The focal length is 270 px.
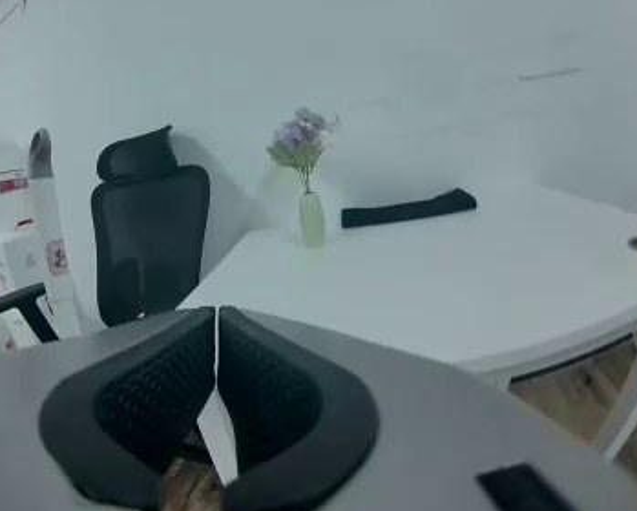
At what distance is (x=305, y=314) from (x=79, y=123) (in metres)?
1.117

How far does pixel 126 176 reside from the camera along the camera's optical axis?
0.717m

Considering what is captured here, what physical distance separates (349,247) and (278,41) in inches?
23.95

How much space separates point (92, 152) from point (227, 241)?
664 millimetres

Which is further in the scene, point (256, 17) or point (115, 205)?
point (115, 205)

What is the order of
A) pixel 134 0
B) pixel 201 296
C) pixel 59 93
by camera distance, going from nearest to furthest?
pixel 201 296
pixel 134 0
pixel 59 93

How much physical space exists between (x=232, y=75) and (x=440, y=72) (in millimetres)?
611

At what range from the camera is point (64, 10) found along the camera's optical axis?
50.7cm

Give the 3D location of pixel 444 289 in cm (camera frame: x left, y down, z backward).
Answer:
(-18.6, 5.5, -43.1)

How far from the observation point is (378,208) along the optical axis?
0.804m

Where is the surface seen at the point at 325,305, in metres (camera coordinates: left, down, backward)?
(-0.012, 0.074, -0.434)

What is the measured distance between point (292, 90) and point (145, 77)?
0.527 metres

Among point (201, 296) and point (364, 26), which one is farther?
point (364, 26)

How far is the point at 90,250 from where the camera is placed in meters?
0.949

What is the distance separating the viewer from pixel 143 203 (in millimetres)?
728

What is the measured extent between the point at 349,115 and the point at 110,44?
91.3 centimetres

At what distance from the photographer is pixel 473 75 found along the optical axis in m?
0.670

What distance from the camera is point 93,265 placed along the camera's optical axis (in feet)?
3.204

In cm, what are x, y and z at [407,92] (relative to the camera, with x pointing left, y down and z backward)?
(-27.4, -42.6, -69.7)

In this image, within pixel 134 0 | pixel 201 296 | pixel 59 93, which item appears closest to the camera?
pixel 201 296

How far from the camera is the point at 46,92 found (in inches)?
25.91

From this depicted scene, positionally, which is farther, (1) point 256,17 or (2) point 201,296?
(1) point 256,17

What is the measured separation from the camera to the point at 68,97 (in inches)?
26.60
